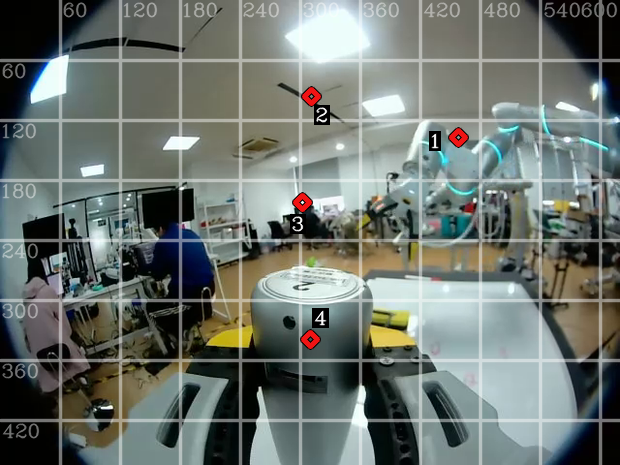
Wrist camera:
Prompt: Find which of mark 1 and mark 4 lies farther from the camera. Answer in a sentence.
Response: I'd go with mark 1.

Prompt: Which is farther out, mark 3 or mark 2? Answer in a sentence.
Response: Mark 3 is the farther one.

